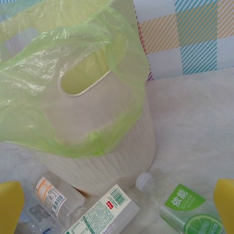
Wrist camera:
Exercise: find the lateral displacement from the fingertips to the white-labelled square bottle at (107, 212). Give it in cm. left: 1.3
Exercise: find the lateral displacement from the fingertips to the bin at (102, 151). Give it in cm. left: 1.8
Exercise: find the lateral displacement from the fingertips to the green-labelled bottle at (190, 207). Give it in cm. right: 10.1
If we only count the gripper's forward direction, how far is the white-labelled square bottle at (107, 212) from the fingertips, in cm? 12.4
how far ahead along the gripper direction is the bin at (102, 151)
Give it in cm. 13.4
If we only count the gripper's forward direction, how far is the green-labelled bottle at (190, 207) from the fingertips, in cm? 11.1
